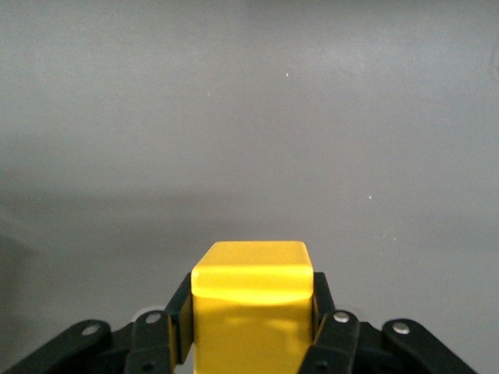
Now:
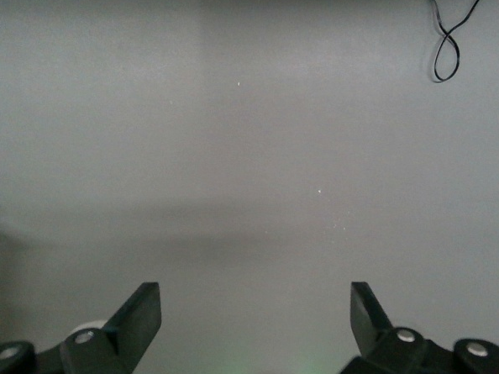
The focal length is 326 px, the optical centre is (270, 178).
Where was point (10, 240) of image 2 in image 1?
[18, 245]
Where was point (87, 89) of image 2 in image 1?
[112, 76]
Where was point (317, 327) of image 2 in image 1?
hidden
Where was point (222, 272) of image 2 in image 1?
hidden
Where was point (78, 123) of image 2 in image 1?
[100, 115]
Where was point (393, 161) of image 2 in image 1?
[453, 166]
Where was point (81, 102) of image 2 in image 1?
[104, 90]
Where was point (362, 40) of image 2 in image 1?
[429, 30]
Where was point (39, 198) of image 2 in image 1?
[53, 199]
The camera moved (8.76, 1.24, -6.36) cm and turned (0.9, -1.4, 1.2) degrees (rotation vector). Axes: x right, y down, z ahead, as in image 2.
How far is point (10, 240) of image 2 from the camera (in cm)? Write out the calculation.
Match in image 1: (18, 245)
Lens distortion: small
Without the rotation = (18, 245) rotated by (-0.9, 1.4, -1.2) degrees = (31, 254)
Parallax in x = 31 − 10 = 21 px
Pixels from centre = 31 − 270 = -239 px
Depth = (focal length × move right − pixels from centre × move ahead) ÷ parallax = (326 × 8.76 − (-239) × (-6.36)) ÷ 21 = (2855.76 − 1520.04) ÷ 21 = 1335.72 ÷ 21 = 63.6 cm
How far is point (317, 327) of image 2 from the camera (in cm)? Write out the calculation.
Match in image 1: hidden, so can't triangulate
Estimated depth ≈ 65.2 cm
